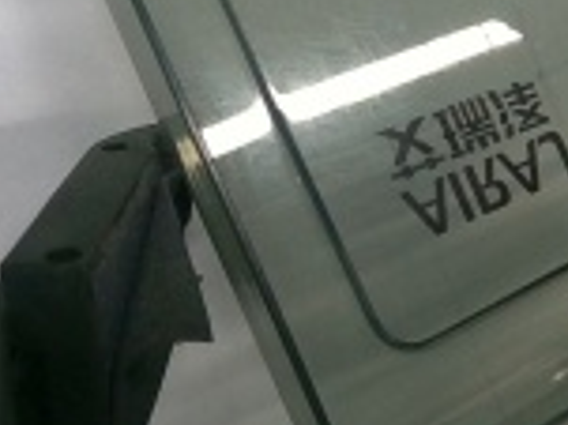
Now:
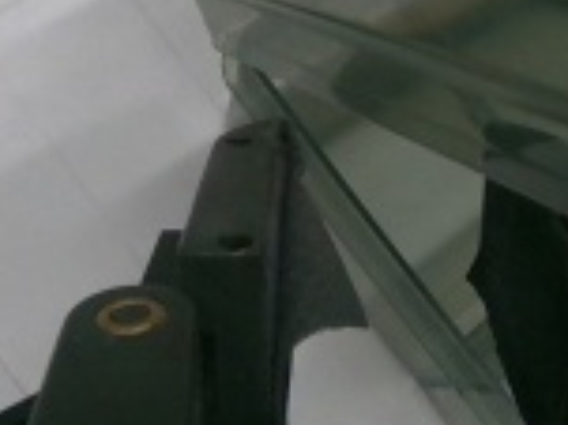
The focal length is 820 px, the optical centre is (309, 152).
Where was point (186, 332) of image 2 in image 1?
on the gripper
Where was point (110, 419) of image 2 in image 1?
on the gripper
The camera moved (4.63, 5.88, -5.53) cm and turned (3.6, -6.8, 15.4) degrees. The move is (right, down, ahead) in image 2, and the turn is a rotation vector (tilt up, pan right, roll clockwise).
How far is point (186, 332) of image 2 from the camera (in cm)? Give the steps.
Same point in image 1: it moves with the camera, so can't triangulate
Depth by eye ≈ 7.0 cm
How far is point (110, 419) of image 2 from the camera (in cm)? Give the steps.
Same point in image 1: it moves with the camera, so can't triangulate
Depth by eye ≈ 6.1 cm
